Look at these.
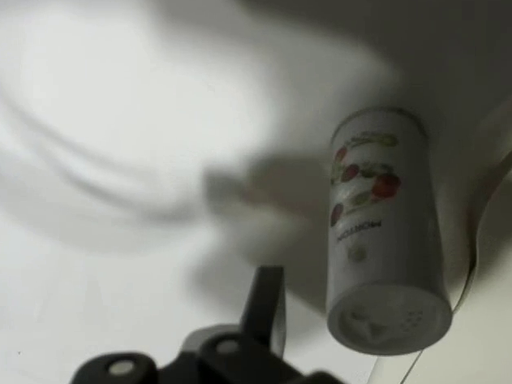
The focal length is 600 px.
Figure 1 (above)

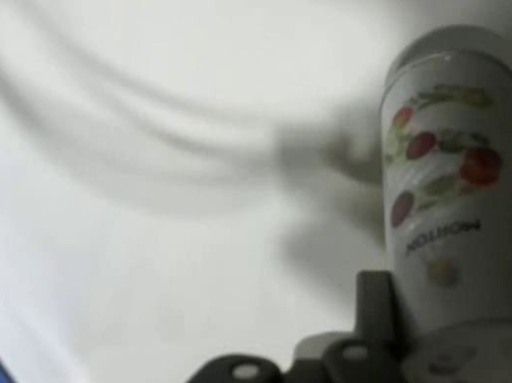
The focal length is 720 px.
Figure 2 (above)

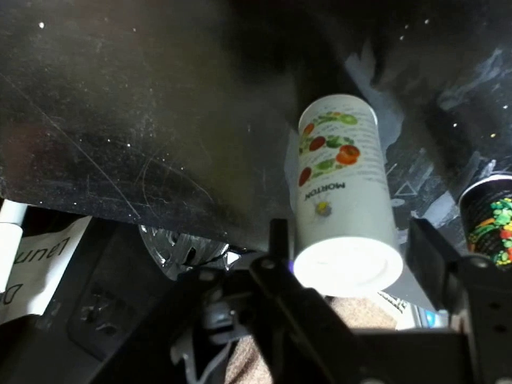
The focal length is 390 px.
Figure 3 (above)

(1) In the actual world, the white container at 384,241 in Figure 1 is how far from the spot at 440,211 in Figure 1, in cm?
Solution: 9.2
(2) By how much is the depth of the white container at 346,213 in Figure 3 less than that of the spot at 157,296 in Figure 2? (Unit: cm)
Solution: 21.4
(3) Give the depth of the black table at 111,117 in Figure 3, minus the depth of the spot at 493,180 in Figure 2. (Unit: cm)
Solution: 5.8
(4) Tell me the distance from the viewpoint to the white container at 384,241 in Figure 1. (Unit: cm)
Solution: 18.3
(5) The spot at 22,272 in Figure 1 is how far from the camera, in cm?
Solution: 32.8
